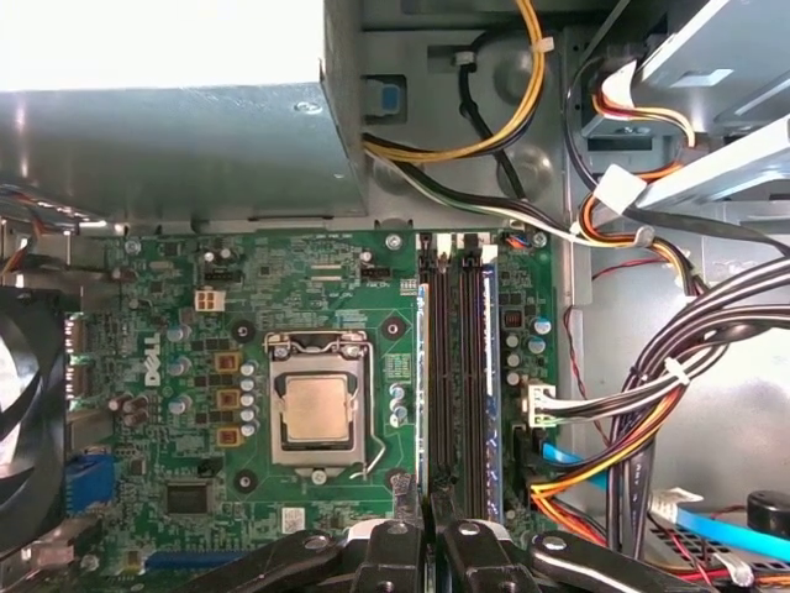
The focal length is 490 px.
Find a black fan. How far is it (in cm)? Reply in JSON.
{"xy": [31, 314], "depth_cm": 18.4}
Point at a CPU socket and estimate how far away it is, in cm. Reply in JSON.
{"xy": [319, 370], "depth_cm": 24.3}
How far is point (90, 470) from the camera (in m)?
0.231
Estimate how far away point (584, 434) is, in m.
0.256
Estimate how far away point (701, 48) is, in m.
0.169
